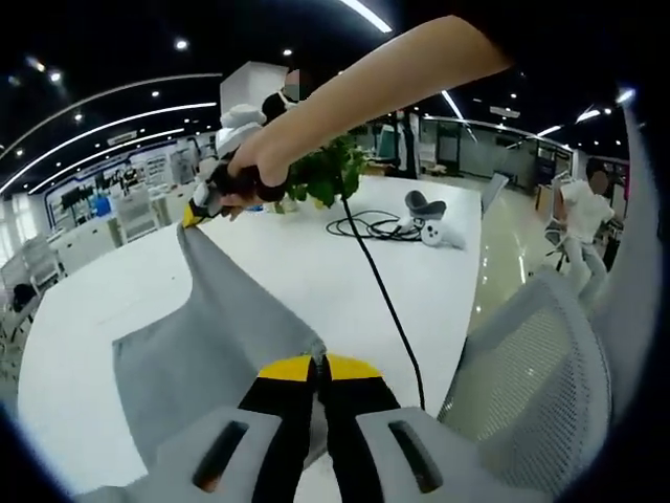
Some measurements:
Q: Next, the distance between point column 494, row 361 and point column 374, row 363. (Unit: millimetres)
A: My estimate is 173 millimetres.
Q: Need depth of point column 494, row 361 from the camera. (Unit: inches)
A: Approximately 8.3 inches.
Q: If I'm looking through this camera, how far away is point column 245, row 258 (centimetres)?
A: 55.2 centimetres or so.
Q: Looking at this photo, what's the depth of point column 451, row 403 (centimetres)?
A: It's 19.4 centimetres away.
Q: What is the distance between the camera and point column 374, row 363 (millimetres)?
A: 270 millimetres from the camera.
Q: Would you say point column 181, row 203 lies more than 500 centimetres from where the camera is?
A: Nope
